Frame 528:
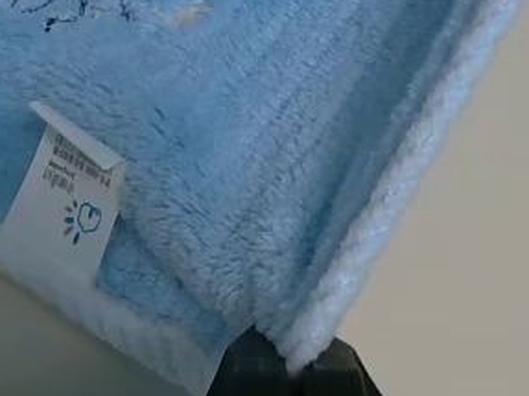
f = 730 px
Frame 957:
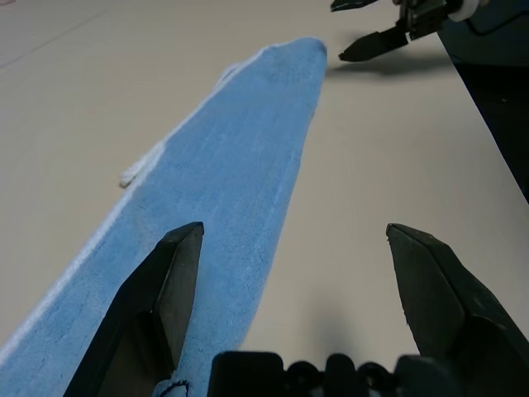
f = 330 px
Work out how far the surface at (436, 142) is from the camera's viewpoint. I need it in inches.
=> 11.2
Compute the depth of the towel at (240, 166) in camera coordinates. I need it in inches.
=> 9.9
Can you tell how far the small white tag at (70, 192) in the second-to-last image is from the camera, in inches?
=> 5.4
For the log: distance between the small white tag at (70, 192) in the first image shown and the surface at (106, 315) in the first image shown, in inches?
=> 1.0
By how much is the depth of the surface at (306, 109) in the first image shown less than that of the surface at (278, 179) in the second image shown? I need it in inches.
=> 4.0
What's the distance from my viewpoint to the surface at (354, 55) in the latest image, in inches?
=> 14.8
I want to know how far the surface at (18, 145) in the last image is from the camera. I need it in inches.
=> 11.3
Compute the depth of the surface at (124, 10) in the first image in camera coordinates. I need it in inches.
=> 6.0
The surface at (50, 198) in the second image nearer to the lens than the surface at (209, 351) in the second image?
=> No
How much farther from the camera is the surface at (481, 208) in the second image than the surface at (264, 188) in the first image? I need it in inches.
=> 3.6
